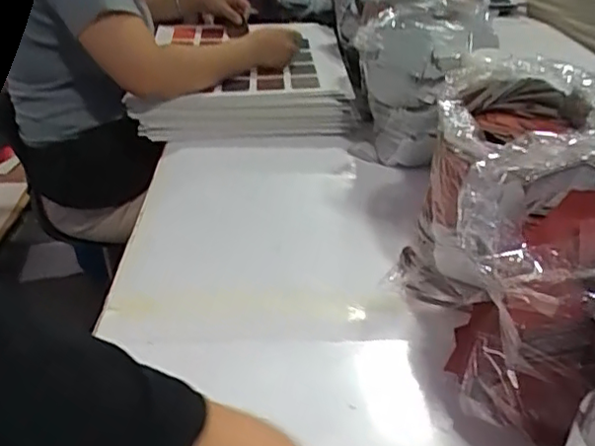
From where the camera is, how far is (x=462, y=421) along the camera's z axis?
0.542 m

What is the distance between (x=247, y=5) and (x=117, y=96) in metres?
0.527

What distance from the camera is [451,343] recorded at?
23.42 inches

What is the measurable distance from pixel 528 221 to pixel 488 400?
15.2cm

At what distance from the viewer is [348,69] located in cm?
125.1

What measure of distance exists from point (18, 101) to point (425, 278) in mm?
885

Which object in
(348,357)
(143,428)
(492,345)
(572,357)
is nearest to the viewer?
(143,428)

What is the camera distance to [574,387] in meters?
0.441

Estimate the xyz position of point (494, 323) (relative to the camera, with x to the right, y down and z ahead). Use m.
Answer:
(0.152, 0.077, 0.484)

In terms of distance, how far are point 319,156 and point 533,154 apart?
1.815 ft

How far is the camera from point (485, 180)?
487 millimetres

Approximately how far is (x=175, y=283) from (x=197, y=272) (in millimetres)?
42

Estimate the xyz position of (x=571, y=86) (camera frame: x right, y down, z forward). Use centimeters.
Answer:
(31.4, -15.6, 71.7)

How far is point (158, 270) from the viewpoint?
1.045m

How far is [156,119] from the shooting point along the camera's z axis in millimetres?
1073

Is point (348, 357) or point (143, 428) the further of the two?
point (348, 357)

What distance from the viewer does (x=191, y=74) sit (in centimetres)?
116.2

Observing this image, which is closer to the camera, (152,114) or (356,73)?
(152,114)

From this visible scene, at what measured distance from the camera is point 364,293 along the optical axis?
0.769 m

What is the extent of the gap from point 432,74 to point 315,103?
255mm

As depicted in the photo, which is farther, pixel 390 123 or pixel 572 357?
pixel 390 123

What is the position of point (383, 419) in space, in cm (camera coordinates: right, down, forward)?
(8.6, 19.8, 63.1)

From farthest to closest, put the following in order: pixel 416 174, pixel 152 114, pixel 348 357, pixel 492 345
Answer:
1. pixel 152 114
2. pixel 416 174
3. pixel 348 357
4. pixel 492 345
